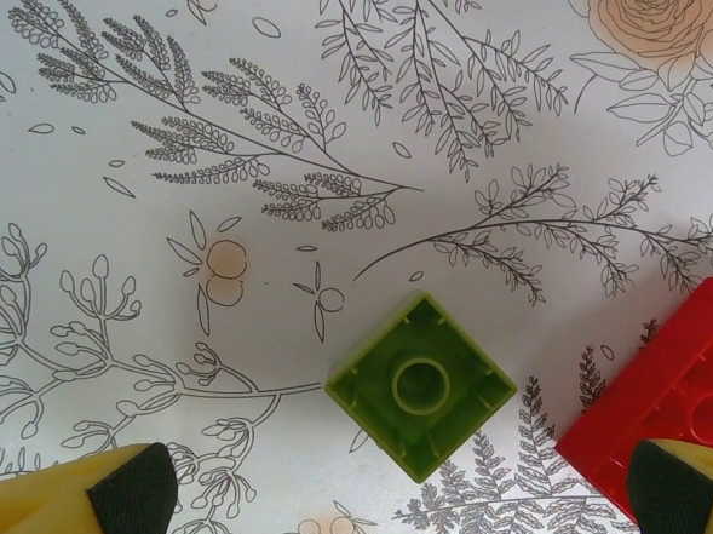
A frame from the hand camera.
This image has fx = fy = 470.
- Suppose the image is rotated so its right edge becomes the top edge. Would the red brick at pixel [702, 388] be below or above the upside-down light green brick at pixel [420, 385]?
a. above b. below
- a.
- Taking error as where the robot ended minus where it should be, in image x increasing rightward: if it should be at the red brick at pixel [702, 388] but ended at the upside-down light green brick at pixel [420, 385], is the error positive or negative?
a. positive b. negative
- b.
